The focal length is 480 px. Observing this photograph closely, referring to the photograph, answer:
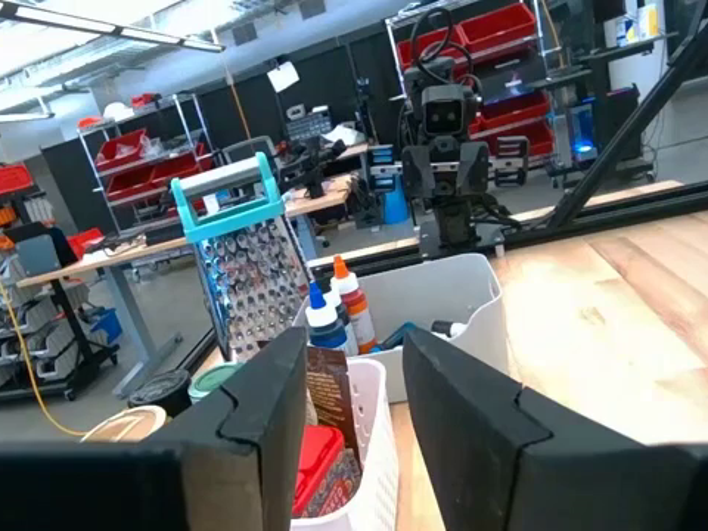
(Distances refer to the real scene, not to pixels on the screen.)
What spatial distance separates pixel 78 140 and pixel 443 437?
5479 mm

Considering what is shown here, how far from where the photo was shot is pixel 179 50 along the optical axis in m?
4.416

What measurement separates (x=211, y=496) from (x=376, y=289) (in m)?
0.503

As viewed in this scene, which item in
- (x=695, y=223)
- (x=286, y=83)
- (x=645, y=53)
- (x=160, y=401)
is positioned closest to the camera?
(x=160, y=401)

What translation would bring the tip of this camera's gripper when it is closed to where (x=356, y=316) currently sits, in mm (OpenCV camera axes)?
(0, 34, 399)

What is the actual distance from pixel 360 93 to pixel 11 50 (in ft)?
10.739

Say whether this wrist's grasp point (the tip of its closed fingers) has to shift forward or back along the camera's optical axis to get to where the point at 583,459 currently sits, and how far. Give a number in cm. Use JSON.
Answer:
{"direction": "back", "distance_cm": 6.1}

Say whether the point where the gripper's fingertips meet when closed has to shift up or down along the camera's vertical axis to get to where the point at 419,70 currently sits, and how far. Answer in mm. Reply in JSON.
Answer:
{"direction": "up", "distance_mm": 260}

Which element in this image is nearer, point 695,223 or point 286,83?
point 695,223

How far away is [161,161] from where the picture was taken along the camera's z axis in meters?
4.703

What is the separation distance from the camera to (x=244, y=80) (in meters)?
4.506

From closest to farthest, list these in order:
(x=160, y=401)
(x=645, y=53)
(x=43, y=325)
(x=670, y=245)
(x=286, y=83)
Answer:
(x=160, y=401), (x=670, y=245), (x=43, y=325), (x=645, y=53), (x=286, y=83)

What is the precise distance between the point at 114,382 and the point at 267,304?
9.039ft

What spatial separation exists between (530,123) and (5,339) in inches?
169.12

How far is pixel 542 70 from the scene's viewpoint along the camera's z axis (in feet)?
13.471

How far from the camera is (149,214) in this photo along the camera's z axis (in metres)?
4.808

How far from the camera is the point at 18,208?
8.513 ft

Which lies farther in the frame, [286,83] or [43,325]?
[286,83]

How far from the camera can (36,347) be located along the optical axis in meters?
2.700

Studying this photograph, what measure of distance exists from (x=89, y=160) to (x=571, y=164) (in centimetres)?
454.4

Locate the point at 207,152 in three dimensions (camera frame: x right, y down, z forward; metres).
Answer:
(-1.475, -1.129, 4.676)

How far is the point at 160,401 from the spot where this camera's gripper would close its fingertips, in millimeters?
253

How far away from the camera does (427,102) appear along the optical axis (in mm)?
560

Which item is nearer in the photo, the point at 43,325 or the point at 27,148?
the point at 43,325

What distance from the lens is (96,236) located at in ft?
8.945

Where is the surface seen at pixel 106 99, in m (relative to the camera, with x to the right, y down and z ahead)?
(-2.457, -1.651, 4.540)

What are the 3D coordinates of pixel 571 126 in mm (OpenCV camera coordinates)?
(1766, -1140, 4057)
